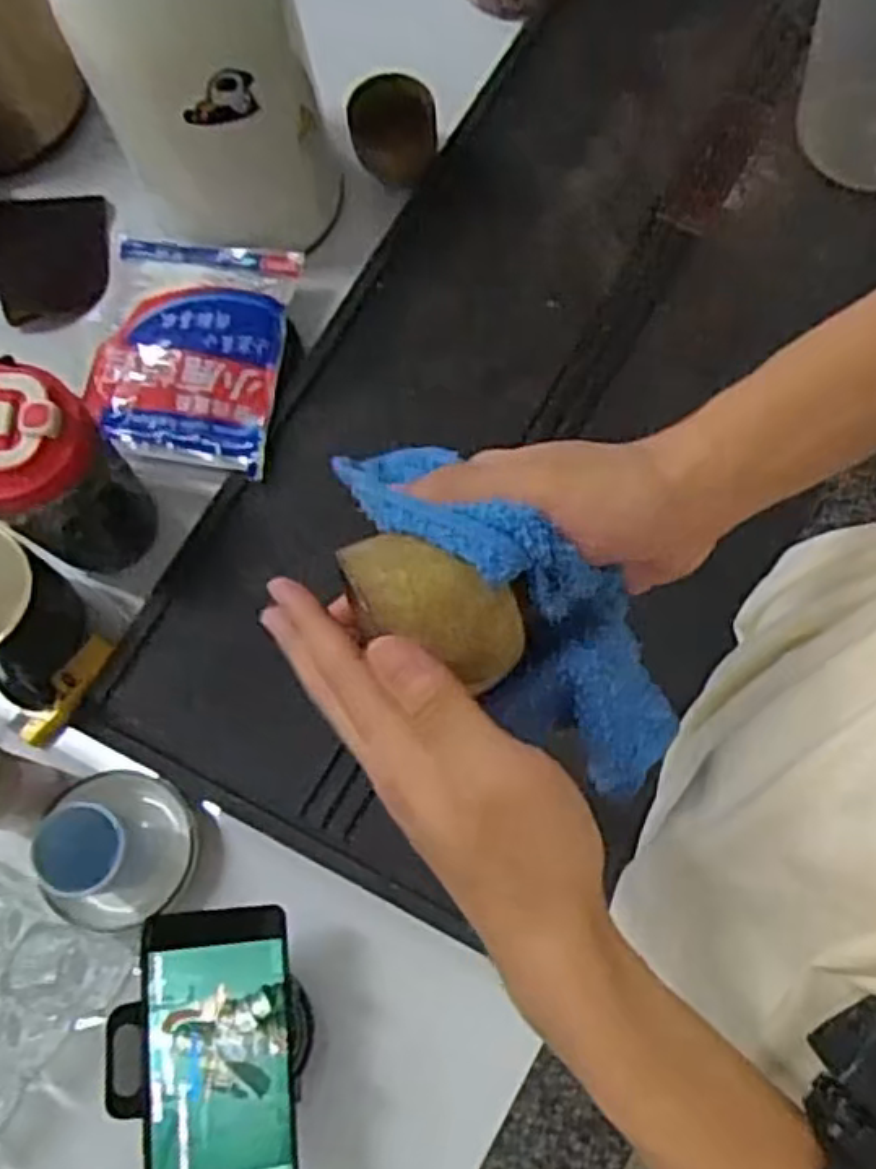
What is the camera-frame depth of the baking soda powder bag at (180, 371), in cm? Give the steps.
Edge pixels: (212, 248), (168, 462)
Real size parallel to the image plane ≈ 15.4 cm
Apparent size = sqrt((212 - 168)^2 + (462 - 248)^2) = 218 px
Focal length ≈ 960 px
Distance from the camera = focal length * real size / apparent size = 960 * 15.4 / 218 = 67.8 cm
